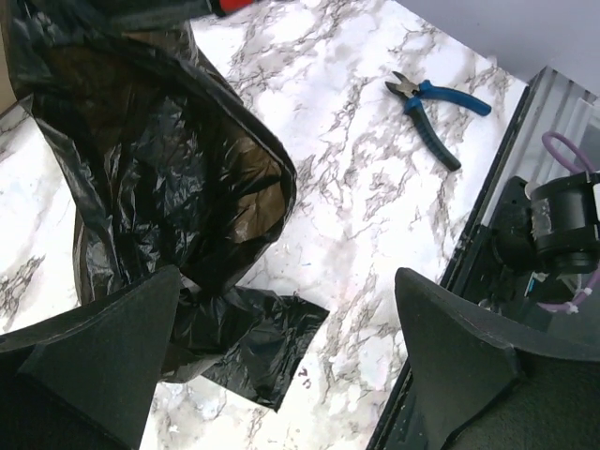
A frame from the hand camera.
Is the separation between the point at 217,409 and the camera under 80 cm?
Yes.
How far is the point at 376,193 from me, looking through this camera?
About 45.0 cm.
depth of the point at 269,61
47.4 cm or so.
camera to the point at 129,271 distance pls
I'd estimate 17.7 cm.
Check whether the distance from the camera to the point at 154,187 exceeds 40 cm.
No.
